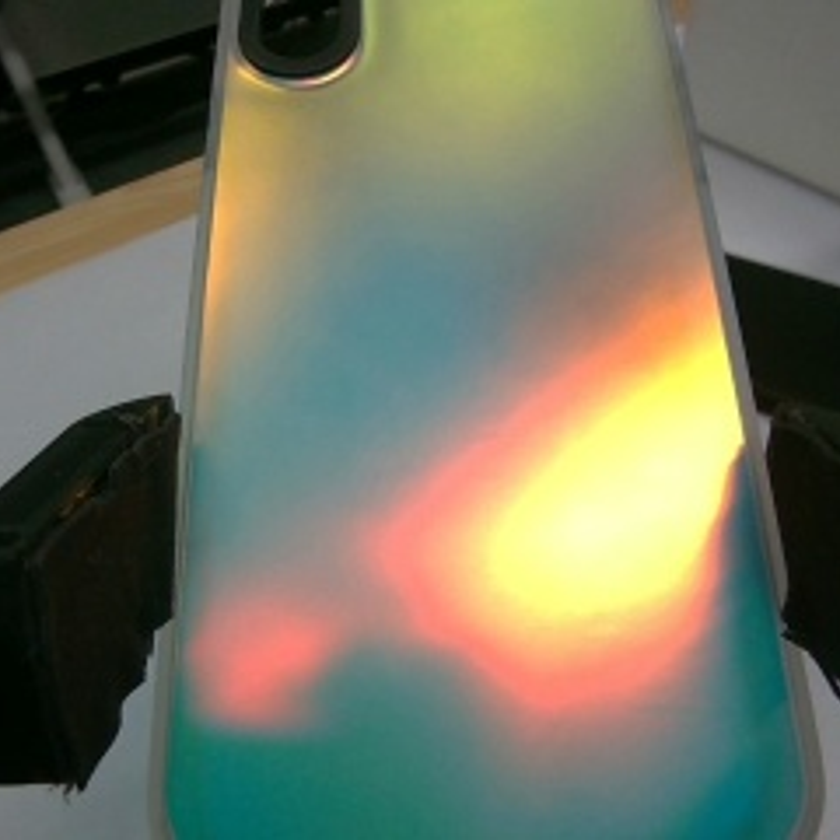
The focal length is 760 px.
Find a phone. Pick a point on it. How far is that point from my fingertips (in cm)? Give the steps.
Where the fingertips would meet: at (463, 470), depth ≈ 11.4 cm
Phone: at (484, 659), depth ≈ 8.0 cm
Ahead = object depth - fingertip depth = 8.0 - 11.4 = -3.4 cm
Right of the fingertips ≈ -0.1 cm
Down from the fingertips ≈ 1.8 cm
Straight-line distance = √(ahead² + right² + down²) = √((-3.4)² + (-0.1)² + 1.8²) = 3.8 cm
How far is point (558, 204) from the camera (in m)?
0.097
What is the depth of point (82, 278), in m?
0.374
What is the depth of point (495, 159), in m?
0.100
